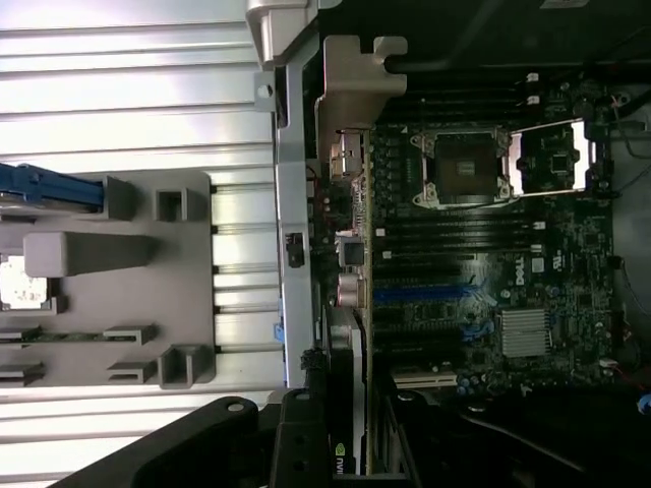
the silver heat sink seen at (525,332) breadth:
4.5 centimetres.
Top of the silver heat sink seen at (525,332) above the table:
2.2 centimetres.
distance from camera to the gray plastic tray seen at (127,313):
39.0 centimetres.
